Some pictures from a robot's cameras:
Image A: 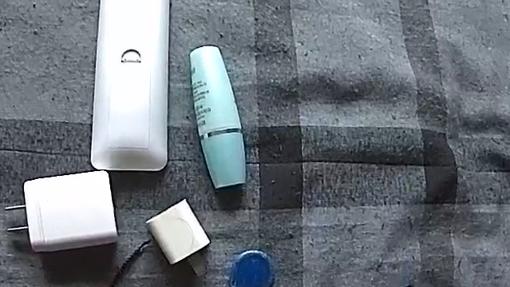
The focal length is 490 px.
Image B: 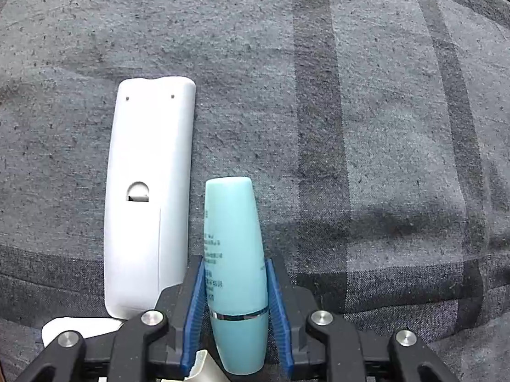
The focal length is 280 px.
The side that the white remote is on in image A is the left.
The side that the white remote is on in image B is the left.
